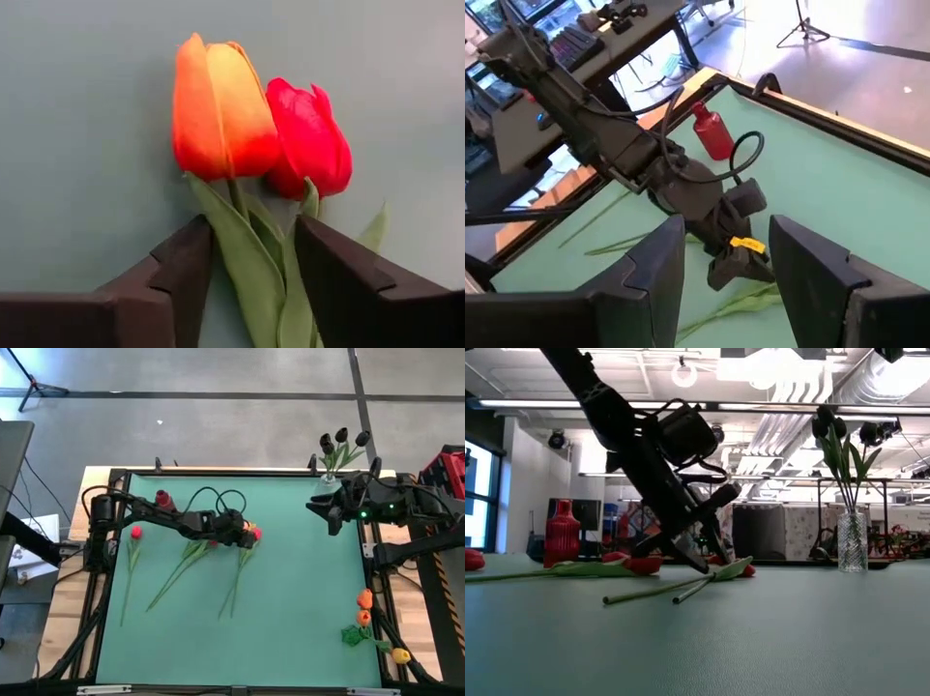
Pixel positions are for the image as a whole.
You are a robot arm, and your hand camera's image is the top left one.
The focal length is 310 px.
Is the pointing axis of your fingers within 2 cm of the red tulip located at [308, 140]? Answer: no
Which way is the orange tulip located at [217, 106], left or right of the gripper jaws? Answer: Should be left.
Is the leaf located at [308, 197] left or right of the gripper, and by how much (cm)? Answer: 1.6 cm to the right or so.
